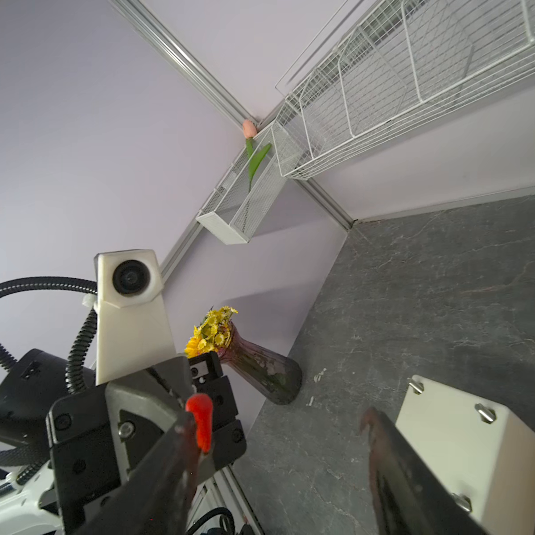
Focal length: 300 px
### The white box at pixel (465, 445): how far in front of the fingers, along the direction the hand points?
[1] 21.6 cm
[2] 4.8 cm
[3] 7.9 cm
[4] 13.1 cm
[4]

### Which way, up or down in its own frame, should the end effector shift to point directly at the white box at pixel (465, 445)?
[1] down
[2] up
[1]

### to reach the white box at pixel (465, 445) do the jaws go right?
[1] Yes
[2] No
[1]

